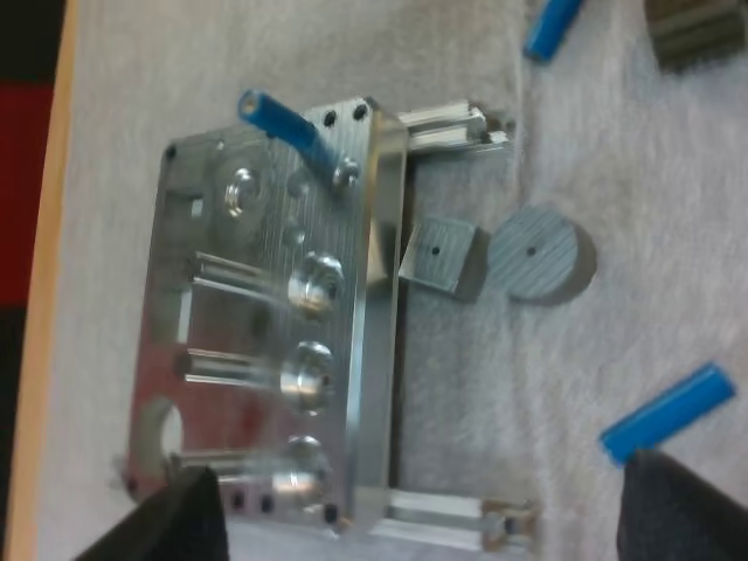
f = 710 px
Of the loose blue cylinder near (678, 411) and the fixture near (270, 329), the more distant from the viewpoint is the fixture.
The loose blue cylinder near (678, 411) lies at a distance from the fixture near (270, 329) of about 22.4 cm.
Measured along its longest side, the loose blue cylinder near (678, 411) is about 6.4 cm.
